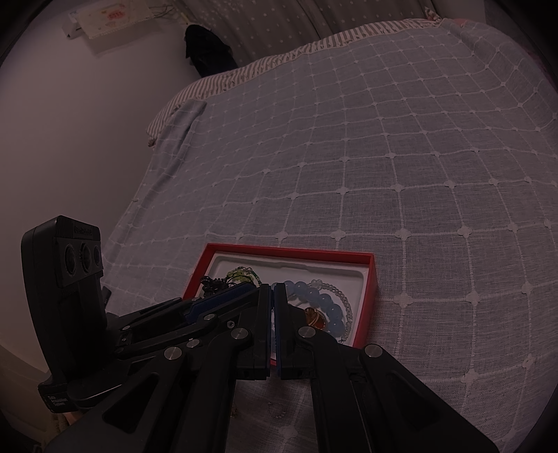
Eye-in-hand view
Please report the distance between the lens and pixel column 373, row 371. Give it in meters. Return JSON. {"answer_m": 0.051}
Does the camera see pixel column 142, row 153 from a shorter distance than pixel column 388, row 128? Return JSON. {"answer": false}
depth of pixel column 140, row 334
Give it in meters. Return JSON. {"answer_m": 0.116}
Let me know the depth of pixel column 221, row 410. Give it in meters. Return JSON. {"answer_m": 0.041}
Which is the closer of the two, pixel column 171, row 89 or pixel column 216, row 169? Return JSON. {"answer": "pixel column 216, row 169"}
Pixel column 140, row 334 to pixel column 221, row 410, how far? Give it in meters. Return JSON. {"answer_m": 0.111}
